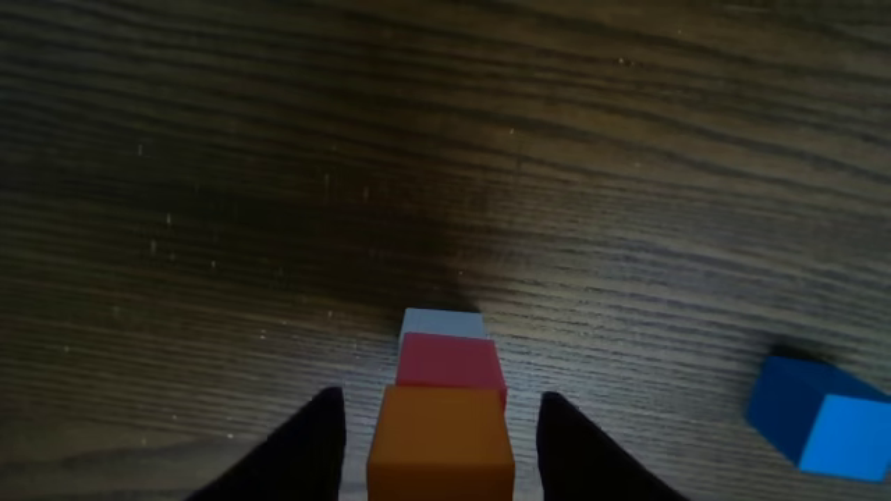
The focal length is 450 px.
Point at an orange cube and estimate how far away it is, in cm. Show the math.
Position in the image: (440, 459)
Endpoints: (373, 443), (508, 443)
Size in the image = 508 − 373 = 135 px
True size ≈ 2.4 cm
Distance from the camera = focal length × true size / size in the image = 450 × 2.4 / 135 = 8.0 cm
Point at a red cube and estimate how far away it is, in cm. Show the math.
Position in the image: (443, 361)
Endpoints: (402, 353), (501, 375)
Size in the image = √((501 − 402)² + (375 − 353)²) = 101 px
True size ≈ 2.4 cm
Distance from the camera = focal length × true size / size in the image = 450 × 2.4 / 101 = 10.7 cm
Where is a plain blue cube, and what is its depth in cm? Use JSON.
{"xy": [817, 412], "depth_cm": 13.3}
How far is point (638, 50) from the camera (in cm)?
13.5
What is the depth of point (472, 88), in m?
0.138
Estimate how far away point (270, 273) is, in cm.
15.1
